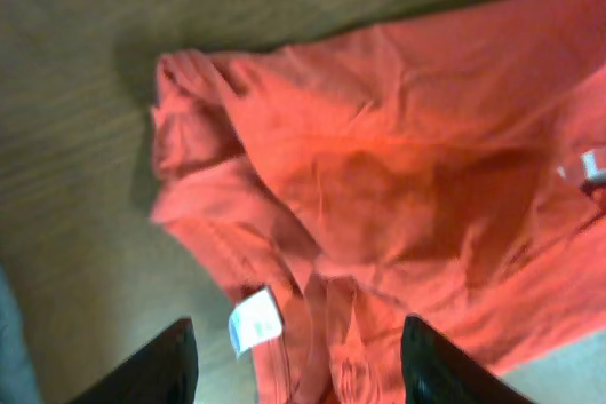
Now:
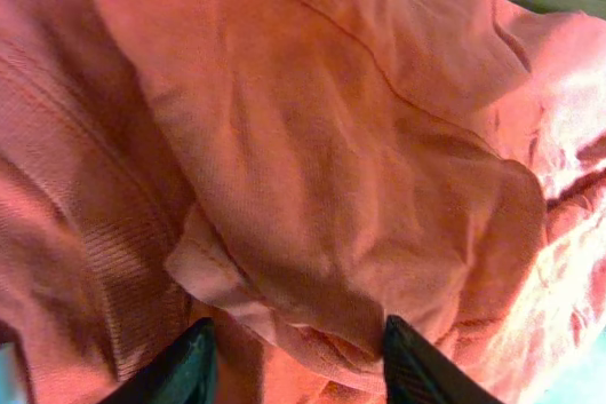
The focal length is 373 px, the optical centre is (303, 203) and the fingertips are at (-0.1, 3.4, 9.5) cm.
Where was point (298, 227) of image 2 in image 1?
[355, 252]
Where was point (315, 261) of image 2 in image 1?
[364, 266]
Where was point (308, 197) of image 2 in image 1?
[363, 235]
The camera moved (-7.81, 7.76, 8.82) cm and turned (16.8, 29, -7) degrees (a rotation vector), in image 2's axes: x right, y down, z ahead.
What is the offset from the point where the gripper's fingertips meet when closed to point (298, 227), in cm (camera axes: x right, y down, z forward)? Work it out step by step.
In image 1: (355, 252)
Lens distortion: small
With the camera's turn undone = (355, 252) rotated by (-16.8, -29, 7) degrees = (138, 376)
Disparity in x = 138 − 298 = -160 px
Pixels from centre = 138 − 303 = -165 px
Depth = (focal length × move right − pixels from centre × move ahead) ÷ disparity = (373 × (-7.81) − (-165) × 8.82) ÷ (-160) = (-2913.13 − (-1455.3)) ÷ (-160) = -1457.83 ÷ (-160) = 9.1 cm
Right of the camera = (x − centre x) × depth ÷ focal length = (298 − 303) × 9.1 ÷ 373 = -0.1 cm
Down from the camera = (y − centre y) × depth ÷ focal length = (227 − 203) × 9.1 ÷ 373 = 0.6 cm
Offset = (right, down, depth) − fingertips = (-0.1, 0.6, 9.1) − (-0.1, 3.4, 9.5) = (0.0, -2.8, -0.4) cm
Between the fingers? no
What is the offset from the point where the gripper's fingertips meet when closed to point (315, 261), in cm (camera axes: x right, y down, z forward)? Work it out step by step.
In image 1: (364, 266)
Lens distortion: small
With the camera's turn undone = (364, 266) rotated by (-16.8, -29, 7) degrees = (147, 393)
Disparity in x = 147 − 315 = -168 px
Pixels from centre = 147 − 303 = -156 px
Depth = (focal length × move right − pixels from centre × move ahead) ÷ disparity = (373 × (-7.81) − (-156) × 8.82) ÷ (-168) = (-2913.13 − (-1375.92)) ÷ (-168) = -1537.21 ÷ (-168) = 9.2 cm
Right of the camera = (x − centre x) × depth ÷ focal length = (315 − 303) × 9.2 ÷ 373 = 0.3 cm
Down from the camera = (y − centre y) × depth ÷ focal length = (261 − 203) × 9.2 ÷ 373 = 1.4 cm
Offset = (right, down, depth) − fingertips = (0.3, 1.4, 9.2) − (-0.1, 3.4, 9.5) = (0.4, -2.0, -0.3) cm
Between the fingers? no
